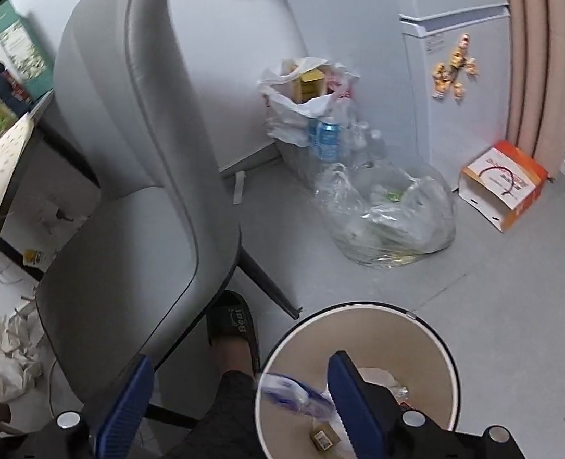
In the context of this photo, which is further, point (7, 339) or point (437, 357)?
point (7, 339)

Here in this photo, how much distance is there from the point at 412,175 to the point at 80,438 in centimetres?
78.4

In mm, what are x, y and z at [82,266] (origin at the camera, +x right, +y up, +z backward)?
(-415, -67, -570)

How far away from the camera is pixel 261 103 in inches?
43.45

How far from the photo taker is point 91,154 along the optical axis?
62.2 cm

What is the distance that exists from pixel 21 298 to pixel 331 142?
1449 mm

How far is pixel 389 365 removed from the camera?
478 millimetres

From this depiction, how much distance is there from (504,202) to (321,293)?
605 millimetres

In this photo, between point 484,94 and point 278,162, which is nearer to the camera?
point 484,94

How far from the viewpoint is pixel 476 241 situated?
82.4cm

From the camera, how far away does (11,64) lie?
56.3 cm

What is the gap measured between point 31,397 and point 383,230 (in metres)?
1.49

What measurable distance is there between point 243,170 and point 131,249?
2.541ft

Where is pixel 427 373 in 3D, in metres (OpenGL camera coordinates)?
(0.195, -0.178, -0.356)

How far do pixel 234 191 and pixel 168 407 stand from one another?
79.8 cm

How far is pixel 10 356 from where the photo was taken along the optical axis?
3.127ft

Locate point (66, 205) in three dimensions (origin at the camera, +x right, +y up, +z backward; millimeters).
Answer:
(-800, 116, -1003)

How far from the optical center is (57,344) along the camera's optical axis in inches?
18.19

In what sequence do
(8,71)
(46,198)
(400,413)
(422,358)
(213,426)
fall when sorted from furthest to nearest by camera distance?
(46,198), (8,71), (213,426), (422,358), (400,413)

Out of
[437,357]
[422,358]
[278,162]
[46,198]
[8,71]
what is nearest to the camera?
[437,357]

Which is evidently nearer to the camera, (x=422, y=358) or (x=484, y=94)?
(x=422, y=358)

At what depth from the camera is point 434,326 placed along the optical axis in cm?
71.9

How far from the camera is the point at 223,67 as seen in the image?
0.96 metres
